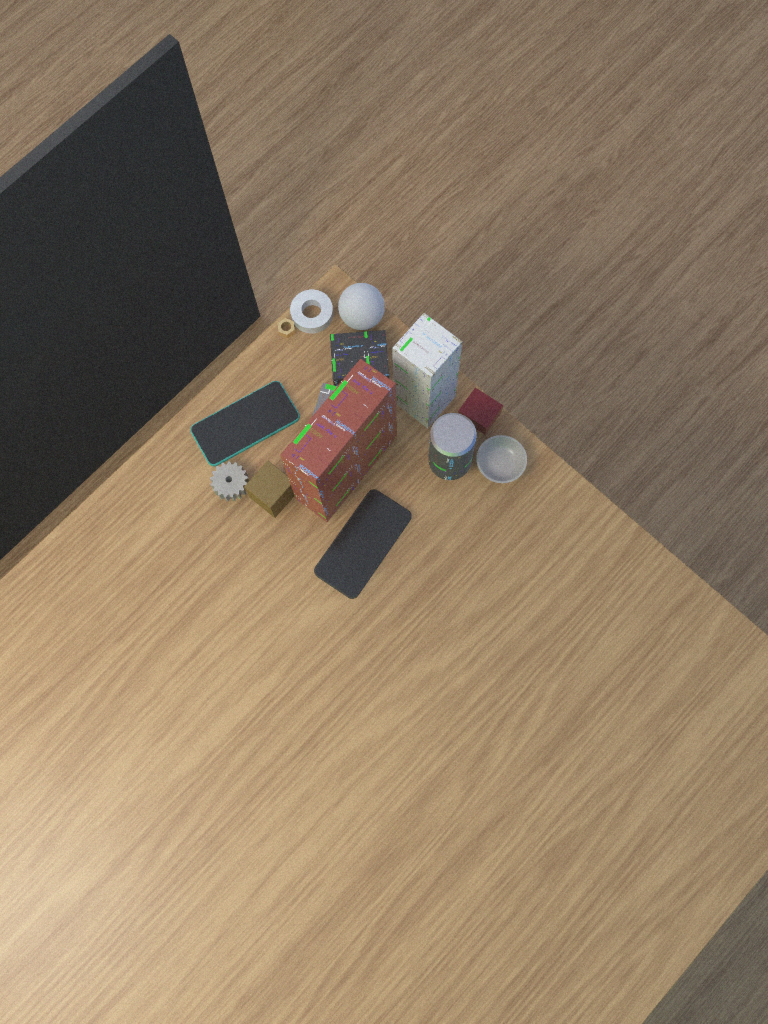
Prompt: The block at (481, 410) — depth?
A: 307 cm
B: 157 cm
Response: B: 157 cm

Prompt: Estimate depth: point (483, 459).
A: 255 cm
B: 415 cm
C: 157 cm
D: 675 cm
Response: C: 157 cm

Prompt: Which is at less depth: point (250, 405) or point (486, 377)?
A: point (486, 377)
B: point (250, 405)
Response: B: point (250, 405)

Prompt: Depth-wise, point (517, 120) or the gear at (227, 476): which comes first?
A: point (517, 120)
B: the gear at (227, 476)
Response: B: the gear at (227, 476)

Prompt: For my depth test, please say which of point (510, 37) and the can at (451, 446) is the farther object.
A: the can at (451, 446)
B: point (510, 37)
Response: B: point (510, 37)

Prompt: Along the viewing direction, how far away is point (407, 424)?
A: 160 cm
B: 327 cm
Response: A: 160 cm

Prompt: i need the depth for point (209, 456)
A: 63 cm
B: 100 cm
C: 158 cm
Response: C: 158 cm

